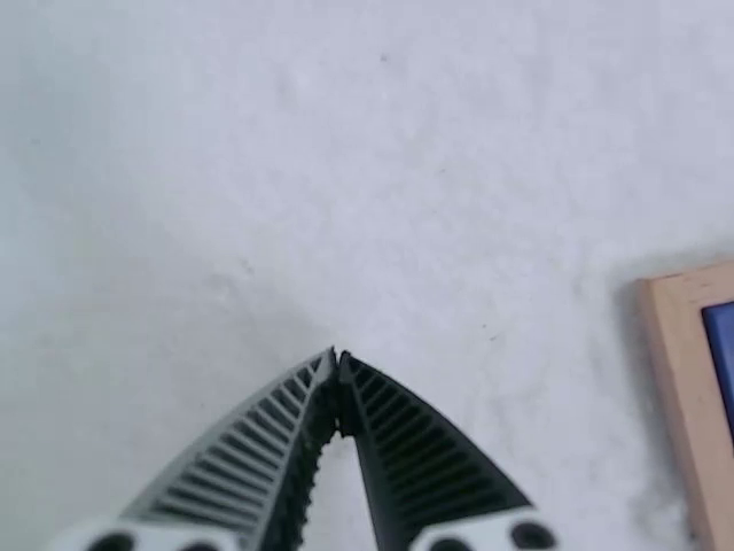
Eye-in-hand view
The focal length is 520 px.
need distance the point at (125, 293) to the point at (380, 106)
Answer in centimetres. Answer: About 8.1 cm.
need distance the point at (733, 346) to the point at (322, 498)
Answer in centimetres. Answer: About 10.3 cm.
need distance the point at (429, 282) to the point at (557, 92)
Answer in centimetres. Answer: About 5.4 cm.
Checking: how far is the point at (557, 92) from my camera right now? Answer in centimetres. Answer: I'd say 12.4 cm.
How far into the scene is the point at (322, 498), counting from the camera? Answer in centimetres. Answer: I'd say 13.5 cm.
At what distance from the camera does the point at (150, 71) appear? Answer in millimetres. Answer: Close to 132 mm.
